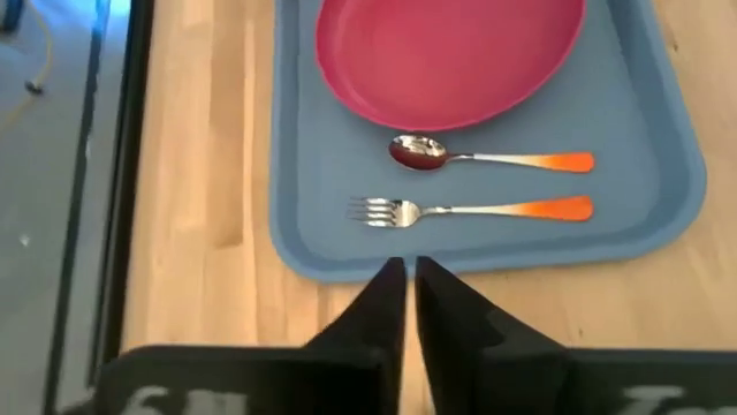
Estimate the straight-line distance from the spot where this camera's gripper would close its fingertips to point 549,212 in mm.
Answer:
248

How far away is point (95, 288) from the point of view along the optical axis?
40.4cm

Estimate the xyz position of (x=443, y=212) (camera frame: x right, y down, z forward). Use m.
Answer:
(0.066, 0.001, 0.339)

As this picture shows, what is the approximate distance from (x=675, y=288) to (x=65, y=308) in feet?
1.95

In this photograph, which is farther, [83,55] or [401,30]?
[83,55]

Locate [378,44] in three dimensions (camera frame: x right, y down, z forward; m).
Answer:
(0.007, -0.180, 0.399)

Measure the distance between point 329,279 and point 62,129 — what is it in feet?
1.50

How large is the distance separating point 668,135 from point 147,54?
1.969 feet

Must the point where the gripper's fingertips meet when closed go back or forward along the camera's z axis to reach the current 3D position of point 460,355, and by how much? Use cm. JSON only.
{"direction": "back", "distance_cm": 4.4}

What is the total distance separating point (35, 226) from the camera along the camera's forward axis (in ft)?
1.53

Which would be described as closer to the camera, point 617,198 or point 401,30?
point 617,198

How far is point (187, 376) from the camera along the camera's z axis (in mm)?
36

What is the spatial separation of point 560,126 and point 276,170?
27.1 cm

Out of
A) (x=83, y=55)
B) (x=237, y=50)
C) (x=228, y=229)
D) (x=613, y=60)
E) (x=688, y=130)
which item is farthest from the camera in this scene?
(x=83, y=55)

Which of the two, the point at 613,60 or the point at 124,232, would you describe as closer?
the point at 613,60

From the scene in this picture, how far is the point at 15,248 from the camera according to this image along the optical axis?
46.5 cm

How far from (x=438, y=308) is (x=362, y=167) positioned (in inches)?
12.00

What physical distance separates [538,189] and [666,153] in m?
0.10

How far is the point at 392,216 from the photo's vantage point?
0.35 meters

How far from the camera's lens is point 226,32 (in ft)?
1.57

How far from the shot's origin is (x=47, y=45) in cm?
57.1

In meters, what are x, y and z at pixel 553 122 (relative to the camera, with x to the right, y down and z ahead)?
(0.164, -0.081, 0.335)

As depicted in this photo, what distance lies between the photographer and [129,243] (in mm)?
428

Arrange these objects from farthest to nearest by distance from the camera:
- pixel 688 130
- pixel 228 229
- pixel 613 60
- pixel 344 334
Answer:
pixel 228 229 > pixel 613 60 > pixel 688 130 > pixel 344 334

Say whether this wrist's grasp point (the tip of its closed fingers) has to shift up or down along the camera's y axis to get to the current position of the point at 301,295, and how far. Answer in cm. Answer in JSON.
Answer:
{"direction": "down", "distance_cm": 6.0}

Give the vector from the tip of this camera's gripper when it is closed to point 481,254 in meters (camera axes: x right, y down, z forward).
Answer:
(0.082, 0.016, 0.202)

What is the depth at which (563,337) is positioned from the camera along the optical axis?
289mm
